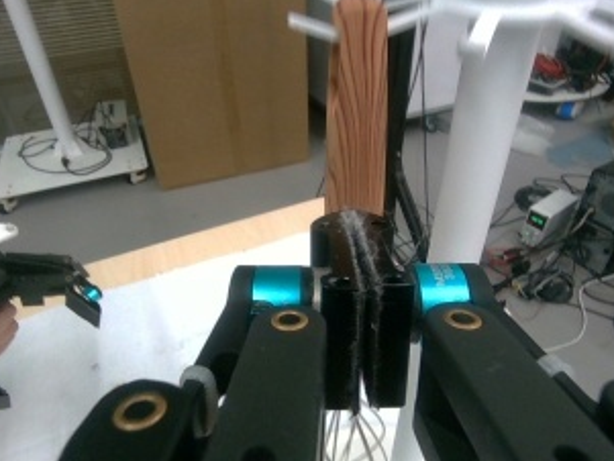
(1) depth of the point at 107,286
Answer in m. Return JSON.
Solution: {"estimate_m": 0.65}
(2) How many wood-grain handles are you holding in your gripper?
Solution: Just one
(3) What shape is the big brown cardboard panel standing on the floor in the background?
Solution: Flat and rectangular
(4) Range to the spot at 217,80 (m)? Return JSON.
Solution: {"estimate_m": 1.84}
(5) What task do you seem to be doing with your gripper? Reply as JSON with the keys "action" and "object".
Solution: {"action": "holding upright", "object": "utensil with a wood-grain handle and thin metal wires"}
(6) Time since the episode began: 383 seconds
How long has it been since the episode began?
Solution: 383 seconds
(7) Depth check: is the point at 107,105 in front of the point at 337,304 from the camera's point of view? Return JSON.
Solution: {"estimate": false}
